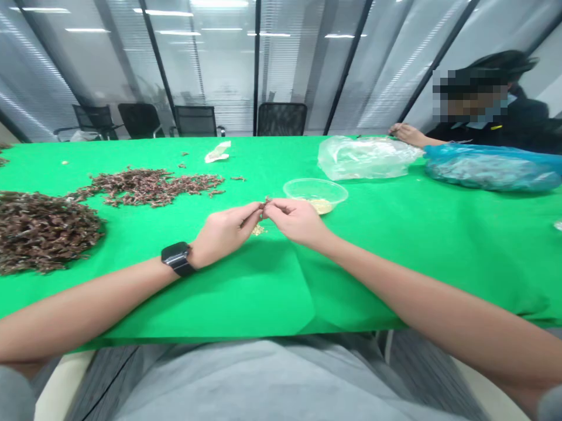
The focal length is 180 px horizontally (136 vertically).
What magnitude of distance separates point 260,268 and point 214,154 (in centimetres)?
64.0

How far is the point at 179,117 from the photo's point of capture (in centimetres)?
190.3

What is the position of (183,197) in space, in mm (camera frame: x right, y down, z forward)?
(-259, -45, 452)

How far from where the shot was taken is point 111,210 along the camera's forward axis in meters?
0.378

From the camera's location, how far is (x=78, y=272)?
0.243 m

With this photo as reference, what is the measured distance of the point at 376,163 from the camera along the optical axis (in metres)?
0.606

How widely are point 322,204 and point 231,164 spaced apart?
0.422m

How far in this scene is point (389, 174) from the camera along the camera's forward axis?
0.669 metres

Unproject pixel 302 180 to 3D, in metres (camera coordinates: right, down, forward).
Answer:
(0.047, -0.093, 0.452)

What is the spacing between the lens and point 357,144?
1.907 ft

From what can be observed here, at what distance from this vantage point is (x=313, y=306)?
0.263 metres

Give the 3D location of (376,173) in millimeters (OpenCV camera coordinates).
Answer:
(290, -154, 648)

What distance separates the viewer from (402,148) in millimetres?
617

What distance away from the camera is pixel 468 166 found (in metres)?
0.630
